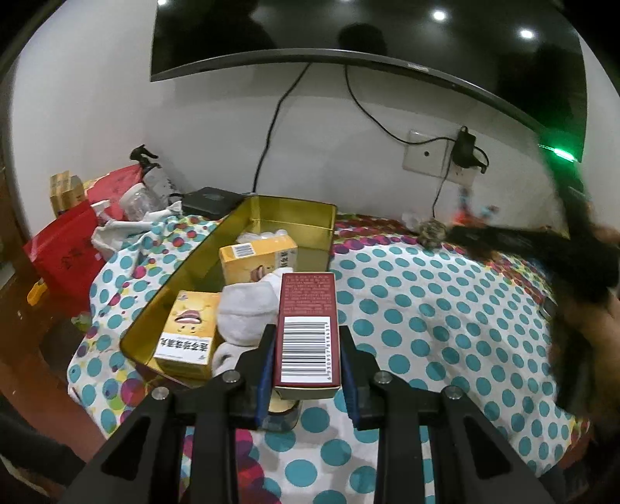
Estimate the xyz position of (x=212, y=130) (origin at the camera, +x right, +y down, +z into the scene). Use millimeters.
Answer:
(-204, -298, 426)

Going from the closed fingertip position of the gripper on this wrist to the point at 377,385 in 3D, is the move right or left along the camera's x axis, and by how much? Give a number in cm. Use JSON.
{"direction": "right", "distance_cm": 2.5}

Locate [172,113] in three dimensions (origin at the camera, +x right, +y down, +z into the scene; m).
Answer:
(-0.309, -0.355, 0.401)

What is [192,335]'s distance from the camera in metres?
0.185

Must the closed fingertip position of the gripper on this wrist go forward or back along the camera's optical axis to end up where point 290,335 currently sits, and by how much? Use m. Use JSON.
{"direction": "back", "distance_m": 0.023}

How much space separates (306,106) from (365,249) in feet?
0.973

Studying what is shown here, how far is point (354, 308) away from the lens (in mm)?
278

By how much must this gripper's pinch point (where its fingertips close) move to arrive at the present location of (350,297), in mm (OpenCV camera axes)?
(55, 2, 163)

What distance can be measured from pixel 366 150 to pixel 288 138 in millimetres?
156

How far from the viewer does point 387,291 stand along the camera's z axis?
0.305 metres

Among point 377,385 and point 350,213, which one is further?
point 350,213

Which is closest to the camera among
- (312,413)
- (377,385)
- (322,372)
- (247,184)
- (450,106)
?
(377,385)

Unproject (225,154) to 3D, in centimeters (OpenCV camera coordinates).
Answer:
(-17.6, -24.7, 45.9)

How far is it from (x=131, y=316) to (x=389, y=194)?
50.4 cm

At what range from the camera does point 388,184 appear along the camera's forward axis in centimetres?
45.3

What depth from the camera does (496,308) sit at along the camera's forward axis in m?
0.282

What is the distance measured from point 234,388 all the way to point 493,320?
354 mm

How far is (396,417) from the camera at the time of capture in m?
0.055

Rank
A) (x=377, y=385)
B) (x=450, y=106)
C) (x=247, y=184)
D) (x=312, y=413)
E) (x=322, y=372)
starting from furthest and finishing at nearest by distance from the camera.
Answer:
(x=247, y=184)
(x=450, y=106)
(x=312, y=413)
(x=322, y=372)
(x=377, y=385)

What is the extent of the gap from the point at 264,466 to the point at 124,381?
157 mm

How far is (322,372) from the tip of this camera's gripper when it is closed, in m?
0.039

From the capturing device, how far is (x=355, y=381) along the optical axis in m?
0.076

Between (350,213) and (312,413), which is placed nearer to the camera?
(312,413)

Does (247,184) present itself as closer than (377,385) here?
No

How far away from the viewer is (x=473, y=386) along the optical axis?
186 millimetres

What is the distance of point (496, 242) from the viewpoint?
0.413ft

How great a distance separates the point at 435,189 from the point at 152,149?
679 mm
